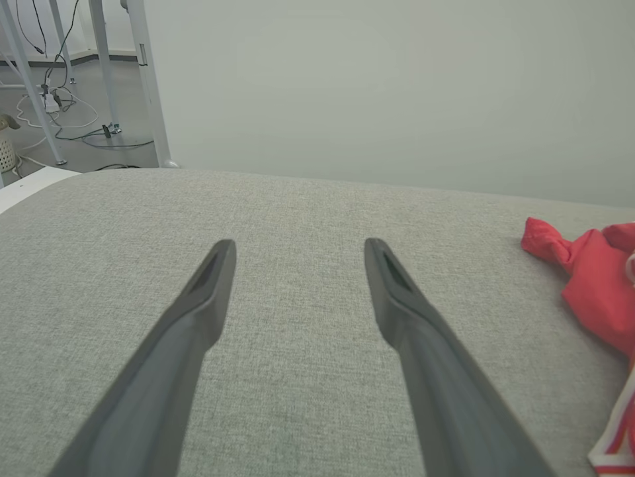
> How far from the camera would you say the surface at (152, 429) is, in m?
0.055 metres
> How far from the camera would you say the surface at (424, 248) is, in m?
0.268 metres
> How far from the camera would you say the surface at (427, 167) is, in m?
0.595 metres
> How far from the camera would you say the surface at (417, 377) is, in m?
0.070 metres
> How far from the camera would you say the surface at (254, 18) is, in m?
0.463 metres
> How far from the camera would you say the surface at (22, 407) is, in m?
0.145 metres
